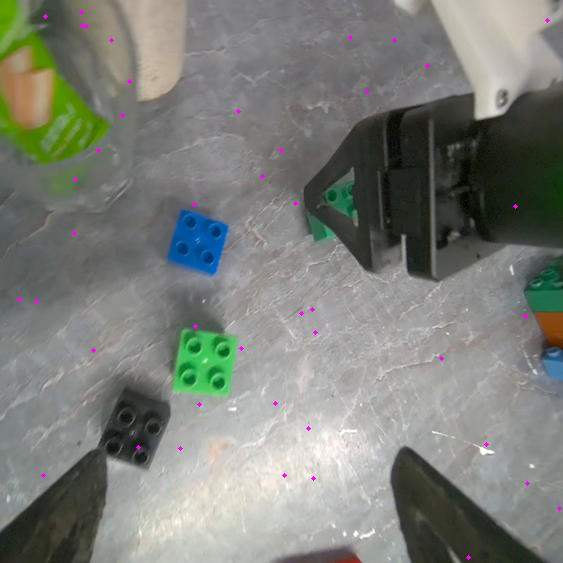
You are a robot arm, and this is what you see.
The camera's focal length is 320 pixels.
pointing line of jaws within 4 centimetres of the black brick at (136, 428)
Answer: nope
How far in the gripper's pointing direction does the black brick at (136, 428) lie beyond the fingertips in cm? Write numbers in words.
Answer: six centimetres
